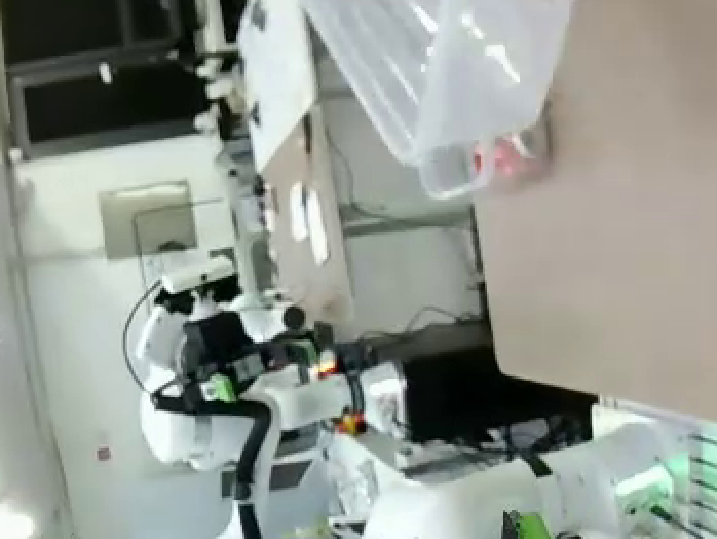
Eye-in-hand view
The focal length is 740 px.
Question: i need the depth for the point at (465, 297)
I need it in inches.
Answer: 132.0 inches, roughly.

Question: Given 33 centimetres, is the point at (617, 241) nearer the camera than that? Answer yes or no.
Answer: no

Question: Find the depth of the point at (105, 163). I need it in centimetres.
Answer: That's 505.9 centimetres.

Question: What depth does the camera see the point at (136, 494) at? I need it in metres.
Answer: Its depth is about 5.144 metres.

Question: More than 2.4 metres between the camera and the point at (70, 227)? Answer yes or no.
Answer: yes

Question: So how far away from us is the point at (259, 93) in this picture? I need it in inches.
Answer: Estimated at 107.7 inches.

